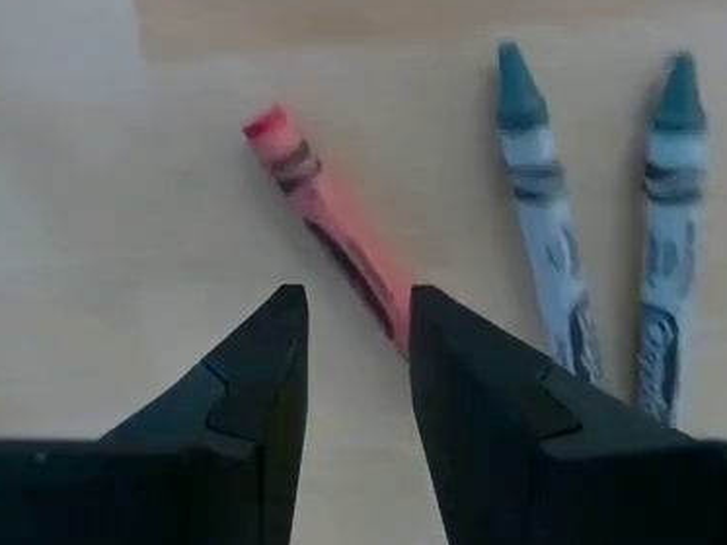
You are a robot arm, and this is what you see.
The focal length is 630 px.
Scanning the image like a line of English text, which would you come to first, the grey-blue crayon at [525, 131] or the pink crayon at [338, 224]?
a. the pink crayon
b. the grey-blue crayon
Answer: a
Is the horizontal gap from the grey-blue crayon at [525, 131] to the right edge bigger than half the image width?
a. no
b. yes
Answer: a
If you cropped rows off the bottom of the photo one at a time, which of the grey-blue crayon at [525, 131] or the pink crayon at [338, 224] would disappear first?
a. the grey-blue crayon
b. the pink crayon
Answer: b
